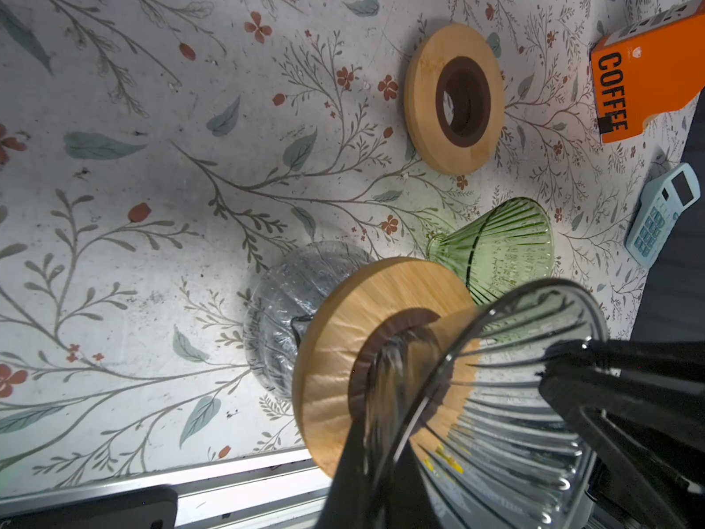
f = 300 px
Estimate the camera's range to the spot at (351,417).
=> 122 millimeters
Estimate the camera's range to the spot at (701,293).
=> 524 millimeters
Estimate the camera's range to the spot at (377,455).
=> 75 millimeters
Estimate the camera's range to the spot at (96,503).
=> 185 millimeters
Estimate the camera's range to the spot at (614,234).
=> 442 millimeters
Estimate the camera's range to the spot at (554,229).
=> 361 millimeters
